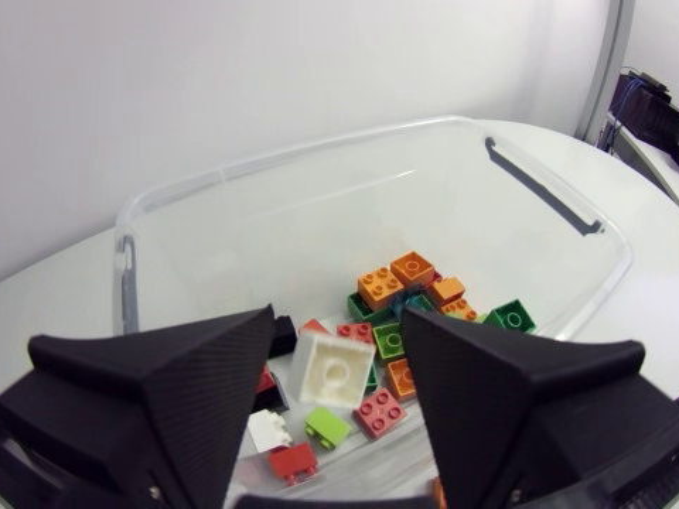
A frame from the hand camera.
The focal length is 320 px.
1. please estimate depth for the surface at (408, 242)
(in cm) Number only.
30.4
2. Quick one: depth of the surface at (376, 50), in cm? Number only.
46.1
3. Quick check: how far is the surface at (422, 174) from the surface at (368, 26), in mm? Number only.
340
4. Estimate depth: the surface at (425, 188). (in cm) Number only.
27.0
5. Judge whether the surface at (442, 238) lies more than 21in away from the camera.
No
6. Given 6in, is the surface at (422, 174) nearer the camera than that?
No
